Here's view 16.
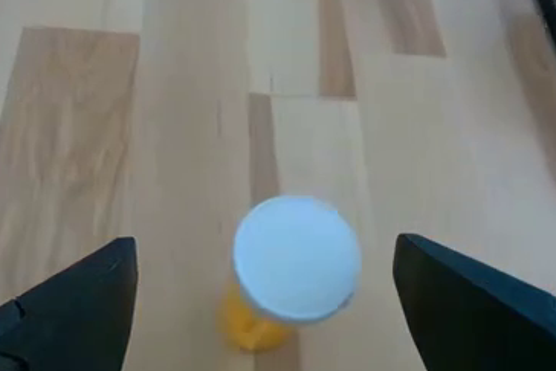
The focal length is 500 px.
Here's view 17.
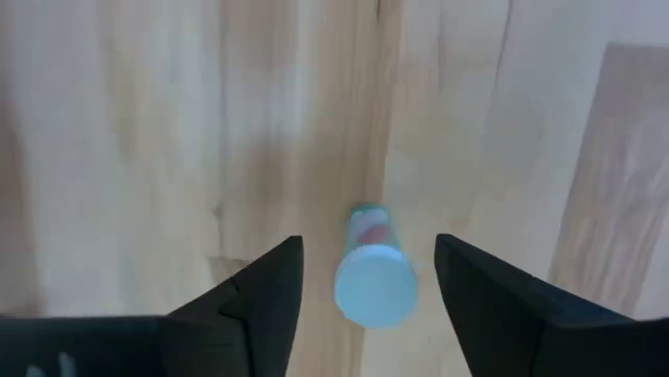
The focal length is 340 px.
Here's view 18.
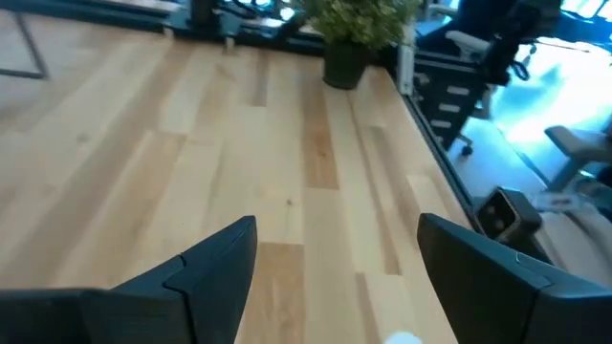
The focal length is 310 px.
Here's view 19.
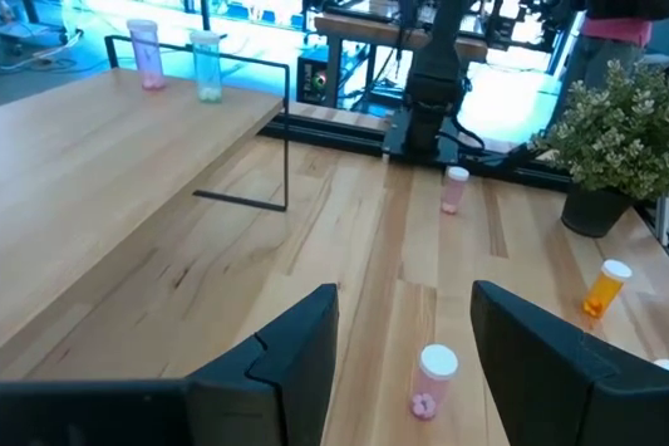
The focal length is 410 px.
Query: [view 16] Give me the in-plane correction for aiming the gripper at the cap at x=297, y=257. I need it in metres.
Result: For the TCP to aim directly at the cap at x=297, y=257, the required in-plane correction is 0.005 m to the right and 0.006 m up.
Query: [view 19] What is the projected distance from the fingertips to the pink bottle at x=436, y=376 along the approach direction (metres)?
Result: In the gripper's forward direction, the gap from the tips to the pink bottle at x=436, y=376 measures 0.133 m.
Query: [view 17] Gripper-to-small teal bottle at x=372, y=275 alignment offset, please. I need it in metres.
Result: Along its own axes, the gripper should go toward the small teal bottle at x=372, y=275 by 0.000 m to the right and 0.004 m down.
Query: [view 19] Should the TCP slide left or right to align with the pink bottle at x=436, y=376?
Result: Relative to my fingers, the pink bottle at x=436, y=376 is on my right.
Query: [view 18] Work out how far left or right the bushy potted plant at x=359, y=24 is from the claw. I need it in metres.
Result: Laterally, the bushy potted plant at x=359, y=24 lies away from the gripper tips by 0.052 m to the right.
